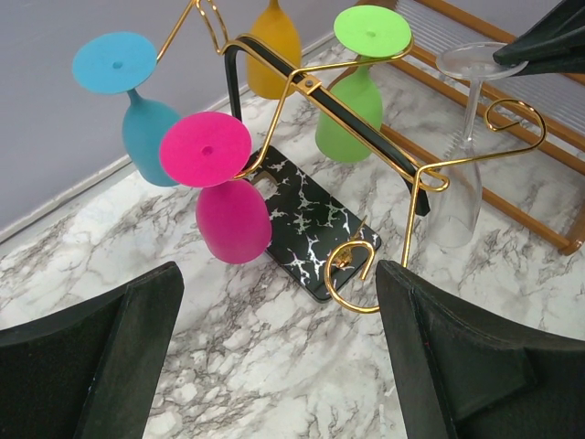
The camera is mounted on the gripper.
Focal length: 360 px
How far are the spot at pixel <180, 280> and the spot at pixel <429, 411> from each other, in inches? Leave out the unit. 4.0
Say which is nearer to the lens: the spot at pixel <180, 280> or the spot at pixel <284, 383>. spot at pixel <180, 280>
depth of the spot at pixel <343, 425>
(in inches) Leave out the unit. 17.9
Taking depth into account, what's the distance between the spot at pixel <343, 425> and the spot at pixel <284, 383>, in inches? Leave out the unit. 3.6
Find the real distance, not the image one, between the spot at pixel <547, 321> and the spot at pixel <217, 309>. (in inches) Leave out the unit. 19.1
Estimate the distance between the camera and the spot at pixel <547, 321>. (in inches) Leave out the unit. 20.6
